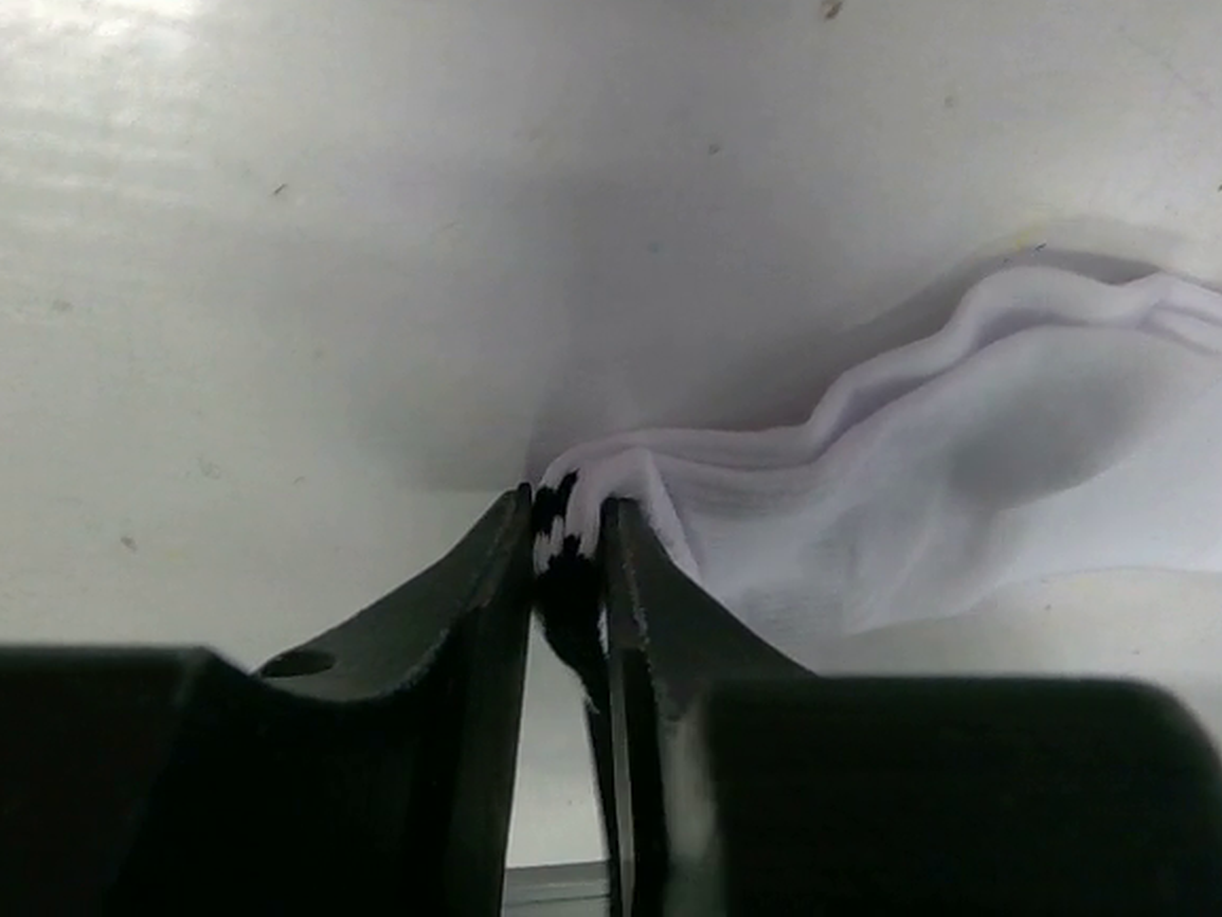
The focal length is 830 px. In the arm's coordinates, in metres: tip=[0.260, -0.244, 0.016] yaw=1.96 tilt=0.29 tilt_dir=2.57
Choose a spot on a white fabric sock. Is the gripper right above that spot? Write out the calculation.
White fabric sock: pixel (1083, 424)
Going straight down, the gripper lands at: (569, 512)
Offset right in the image ≈ 0.097 m
Offset up in the image ≈ 0.009 m
Image right, in the arm's axes = (cos(yaw), sin(yaw)) = (cos(1.96), sin(1.96)) = (-0.379, 0.925)
Image up, in the arm's axes = (-sin(yaw), cos(yaw)) = (-0.925, -0.379)
Move = offset right × image right + offset up × image up = 0.097 × (-0.379, 0.925) + 0.009 × (-0.925, -0.379) = (-0.045, 0.086) m
Target = tip + move = (0.260, -0.244) + (-0.045, 0.086) = (0.215, -0.158) m
Length of the move = √((-0.045)² + 0.086²) = 0.097 m
Lined up (within 0.02 m)? 0.097 ≥ 0.02, so no
